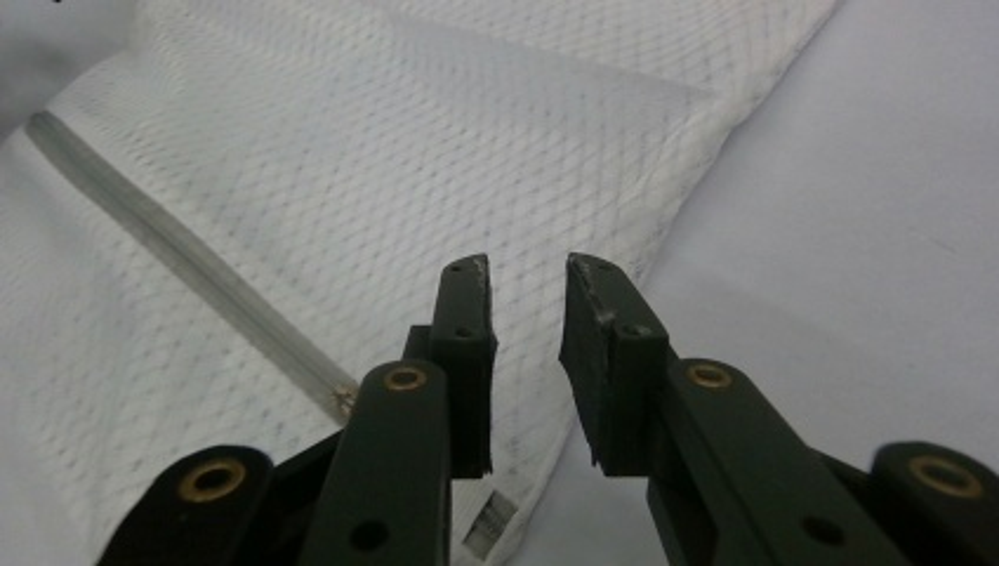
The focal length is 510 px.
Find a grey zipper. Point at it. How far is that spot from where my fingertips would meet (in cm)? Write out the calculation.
Where the fingertips would meet: pixel (539, 312), depth ≈ 11.2 cm
Grey zipper: pixel (156, 229), depth ≈ 19.2 cm
Ahead = object depth − fingertip depth = 19.2 − 11.2 = 8.0 cm
Right of the fingertips ≈ -13.8 cm
Down from the fingertips ≈ -2.6 cm
Distance = √(ahead² + right² + down²) = √(8.0² + (-13.8)² + (-2.6)²) = 16.2 cm
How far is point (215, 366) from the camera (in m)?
0.162
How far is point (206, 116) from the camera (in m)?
0.227
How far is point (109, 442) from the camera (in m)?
0.159
